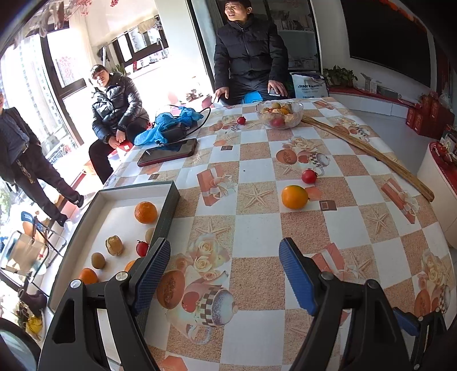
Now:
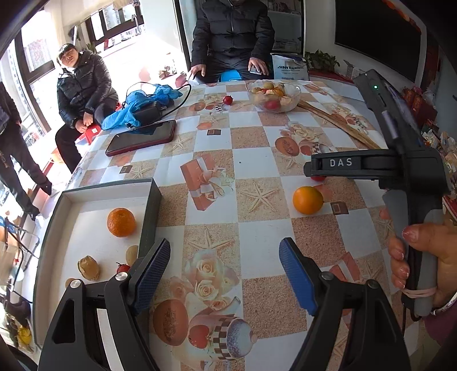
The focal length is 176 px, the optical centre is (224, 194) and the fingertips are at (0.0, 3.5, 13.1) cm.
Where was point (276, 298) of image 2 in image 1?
[258, 275]
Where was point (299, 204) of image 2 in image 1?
[285, 200]
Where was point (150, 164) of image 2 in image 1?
[173, 173]
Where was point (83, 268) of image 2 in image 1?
[110, 244]
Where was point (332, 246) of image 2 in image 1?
[316, 237]
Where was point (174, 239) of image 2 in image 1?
[184, 227]
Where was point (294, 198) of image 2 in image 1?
[282, 196]
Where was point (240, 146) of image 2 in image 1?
[246, 158]
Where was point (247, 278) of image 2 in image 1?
[236, 257]
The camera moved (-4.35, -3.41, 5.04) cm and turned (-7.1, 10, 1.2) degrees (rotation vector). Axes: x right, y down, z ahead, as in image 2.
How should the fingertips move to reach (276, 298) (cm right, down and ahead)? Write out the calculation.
In image 1: (258, 275)
Lens distortion: too large to triangulate
Depth ≈ 14.7 cm
Right of the camera ≈ 5.2 cm
Down from the camera ≈ 10.3 cm
From the fingertips = (right, down, depth) − fingertips = (5.2, 10.3, 14.7) − (0.0, 3.5, 13.1) = (5.2, 6.8, 1.6) cm
Would the fingertips close on that exact spot? no
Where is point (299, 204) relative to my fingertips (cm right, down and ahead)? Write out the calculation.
In image 1: (285, 200)
Lens distortion: small
Corrected for the turn = (285, 200) rotated by (7.1, -10, -1.2) degrees = (252, 177)
Parallax in x = 252 − 299 = -47 px
Pixels from centre = 252 − 224 = 28 px
Depth = (focal length × move right − pixels from centre × move ahead) / parallax = (176 × (-4.35) − 28 × 5.04) / (-47) = (-765.6 − 141.12) / (-47) = -906.72 / (-47) = 19.3 cm
Right of the camera ≈ 8.8 cm
Down from the camera ≈ 1.2 cm
From the fingertips = (right, down, depth) − fingertips = (8.8, 1.2, 19.3) − (0.0, 3.5, 13.1) = (8.8, -2.3, 6.2) cm
Would the fingertips close on that exact spot? no
